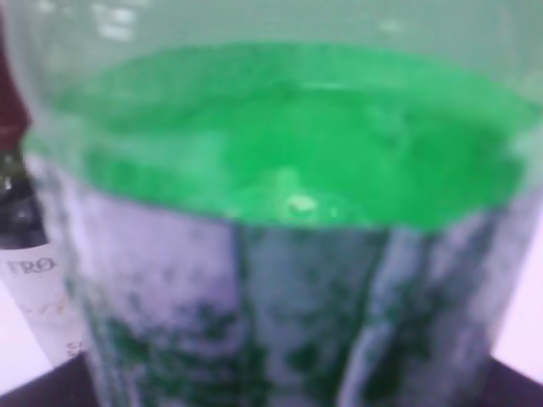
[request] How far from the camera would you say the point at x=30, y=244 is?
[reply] 0.192 m
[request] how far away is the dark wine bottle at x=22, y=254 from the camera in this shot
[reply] 0.190 m
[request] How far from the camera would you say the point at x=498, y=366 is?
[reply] 0.072 m
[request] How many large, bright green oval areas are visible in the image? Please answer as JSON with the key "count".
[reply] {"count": 1}
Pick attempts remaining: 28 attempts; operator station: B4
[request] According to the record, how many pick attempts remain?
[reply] There are 28 pick attempts remaining.
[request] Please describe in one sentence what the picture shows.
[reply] The picture shows a blurry close-up of a translucent object with a bright green band and a mottled white and dark green lower part, with a dark, labelled bottle partly visible behind it on the left.
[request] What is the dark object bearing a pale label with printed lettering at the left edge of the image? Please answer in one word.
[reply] Bottle
